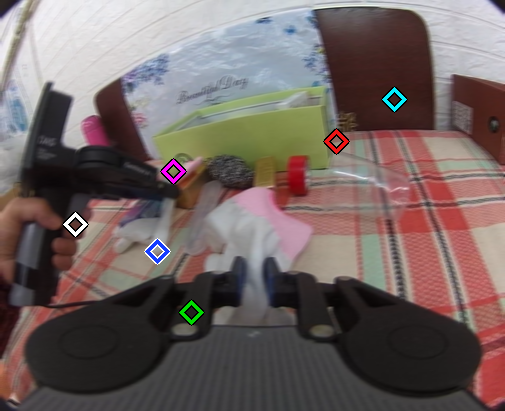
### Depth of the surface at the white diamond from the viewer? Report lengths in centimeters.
~17.3cm

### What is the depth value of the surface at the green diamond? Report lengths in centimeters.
~6.5cm

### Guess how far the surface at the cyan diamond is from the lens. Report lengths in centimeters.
~34.9cm

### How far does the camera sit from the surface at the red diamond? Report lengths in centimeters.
~37.3cm

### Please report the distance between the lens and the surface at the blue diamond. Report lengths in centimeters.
~24.8cm

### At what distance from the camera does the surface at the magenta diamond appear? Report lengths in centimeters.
~39.9cm

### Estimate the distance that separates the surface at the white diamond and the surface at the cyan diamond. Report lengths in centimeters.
~51.2cm

